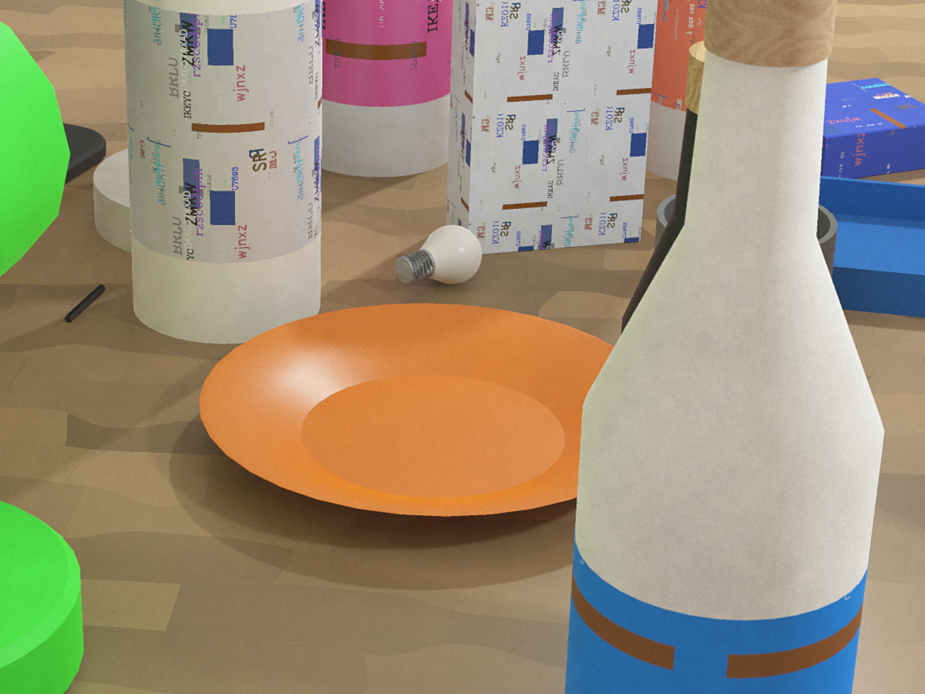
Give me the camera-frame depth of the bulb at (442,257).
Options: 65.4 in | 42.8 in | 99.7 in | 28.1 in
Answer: 42.8 in
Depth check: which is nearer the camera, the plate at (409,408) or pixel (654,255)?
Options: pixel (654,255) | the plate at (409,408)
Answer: pixel (654,255)
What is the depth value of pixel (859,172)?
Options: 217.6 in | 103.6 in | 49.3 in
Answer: 49.3 in
